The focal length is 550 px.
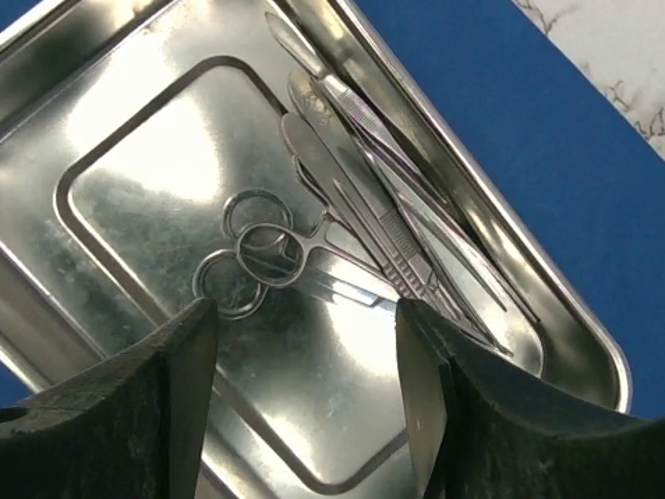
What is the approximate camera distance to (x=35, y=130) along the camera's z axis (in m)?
0.20

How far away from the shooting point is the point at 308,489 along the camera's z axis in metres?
0.23

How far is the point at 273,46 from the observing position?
0.22 meters

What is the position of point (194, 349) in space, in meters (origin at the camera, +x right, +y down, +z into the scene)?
(-0.029, 0.021, 0.115)

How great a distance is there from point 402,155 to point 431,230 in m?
0.03

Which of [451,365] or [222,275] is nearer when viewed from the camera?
[451,365]

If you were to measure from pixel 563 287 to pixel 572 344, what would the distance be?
38mm

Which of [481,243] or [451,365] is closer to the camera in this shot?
[451,365]

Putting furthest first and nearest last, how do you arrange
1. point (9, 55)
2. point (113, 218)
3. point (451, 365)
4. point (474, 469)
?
point (113, 218) → point (9, 55) → point (451, 365) → point (474, 469)

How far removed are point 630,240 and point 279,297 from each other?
0.16 metres

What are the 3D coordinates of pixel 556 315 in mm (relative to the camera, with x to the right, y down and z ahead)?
(88, 26, 215)

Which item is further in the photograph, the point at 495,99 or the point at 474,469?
the point at 495,99

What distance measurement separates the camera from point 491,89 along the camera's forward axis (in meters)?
0.23

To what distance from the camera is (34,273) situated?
0.683 feet

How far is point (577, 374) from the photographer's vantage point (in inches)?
8.98

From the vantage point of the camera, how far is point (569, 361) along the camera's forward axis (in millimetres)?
230

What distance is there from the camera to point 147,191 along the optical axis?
21.3cm

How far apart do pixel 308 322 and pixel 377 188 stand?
0.06 meters

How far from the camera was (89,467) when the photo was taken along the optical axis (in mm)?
64

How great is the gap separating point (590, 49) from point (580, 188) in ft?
0.20

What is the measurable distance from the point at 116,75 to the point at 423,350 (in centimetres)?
16.7

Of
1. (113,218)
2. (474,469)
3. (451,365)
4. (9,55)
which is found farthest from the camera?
(113,218)

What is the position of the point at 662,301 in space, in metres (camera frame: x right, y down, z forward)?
(0.149, 0.024, 0.247)
